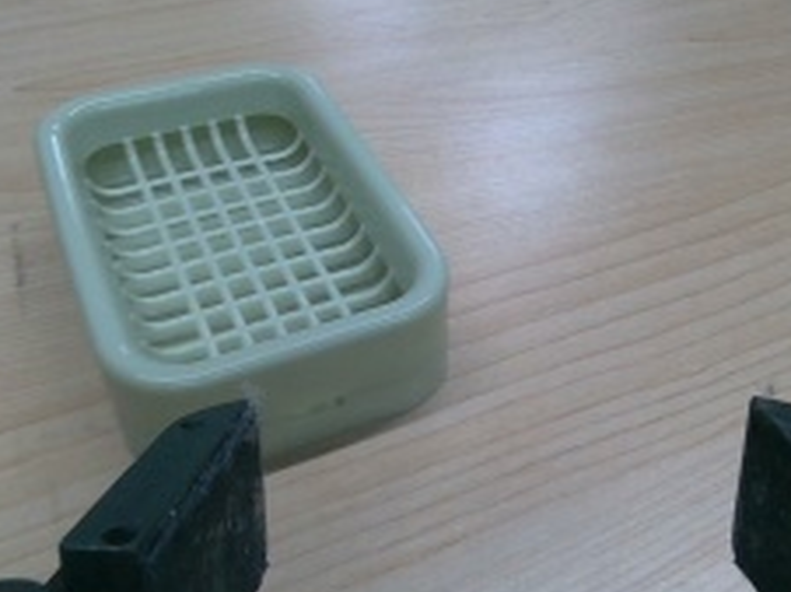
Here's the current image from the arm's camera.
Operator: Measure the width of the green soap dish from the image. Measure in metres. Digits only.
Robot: 0.080
